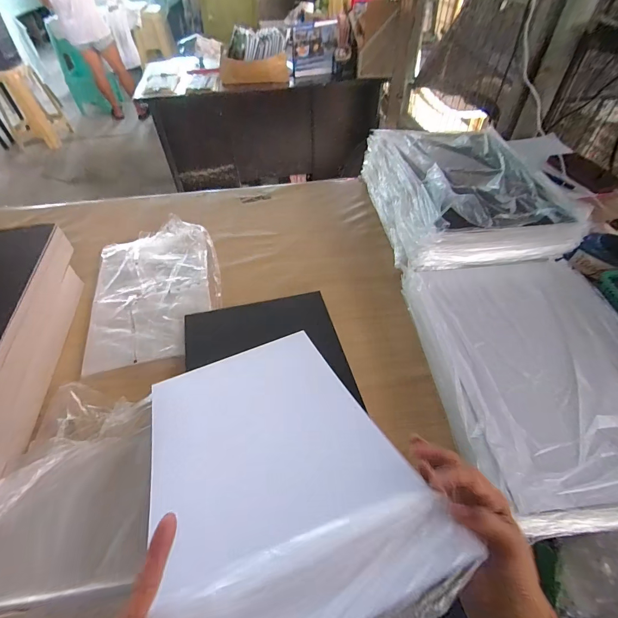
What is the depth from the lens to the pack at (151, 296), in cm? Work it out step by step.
Opposite edges: (172, 217), (172, 357)
Actual size parallel to the image plane ≈ 27.9 cm
Size in the image = 357 − 217 = 140 px
Focal length ≈ 330 px
Distance = focal length × actual size ÷ size in the image = 330 × 27.9 ÷ 140 = 65.8 cm
